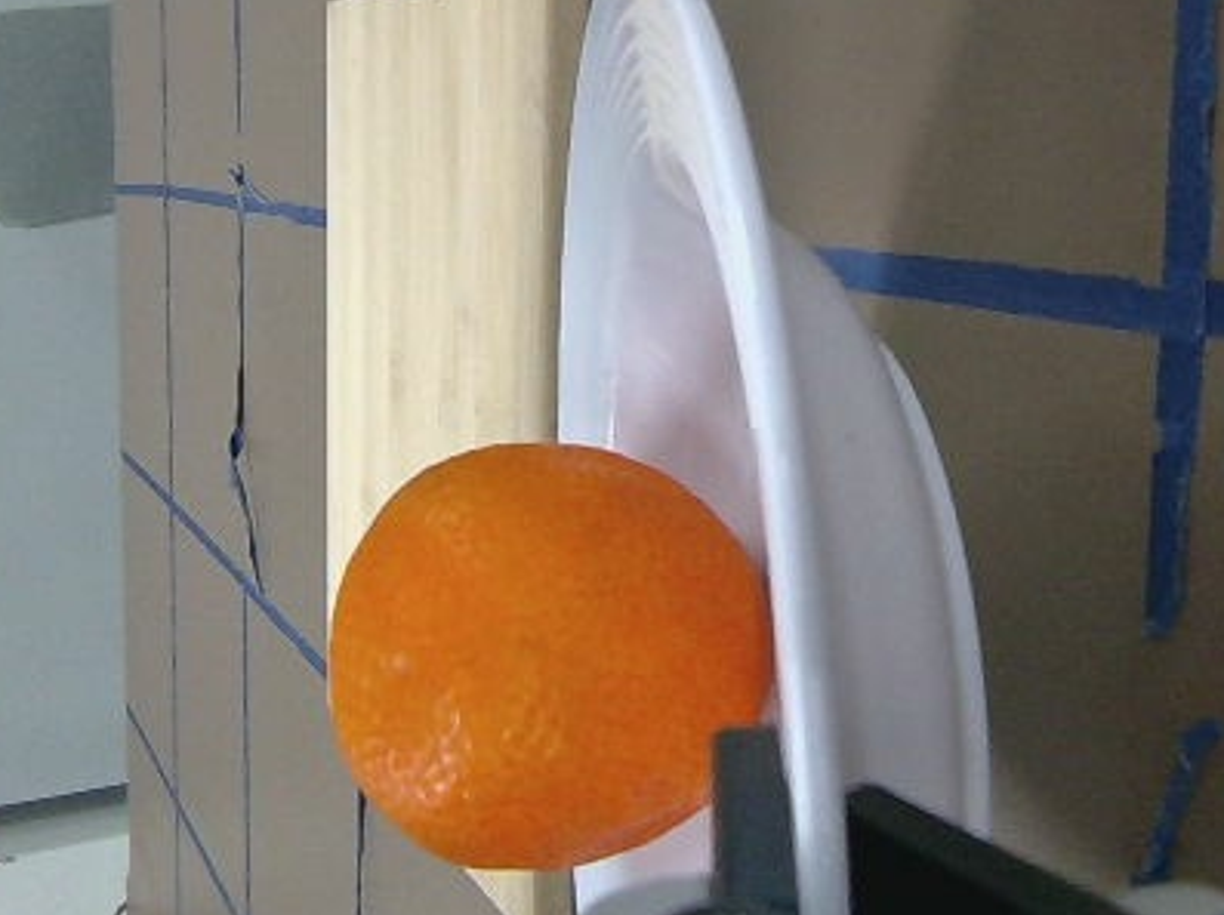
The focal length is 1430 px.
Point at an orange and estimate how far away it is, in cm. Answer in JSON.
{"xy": [550, 614], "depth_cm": 21.3}
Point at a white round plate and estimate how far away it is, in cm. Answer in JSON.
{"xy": [692, 272], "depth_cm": 28.0}
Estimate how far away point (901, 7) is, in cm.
31.9
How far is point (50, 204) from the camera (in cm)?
185.8
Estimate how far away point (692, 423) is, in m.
0.290
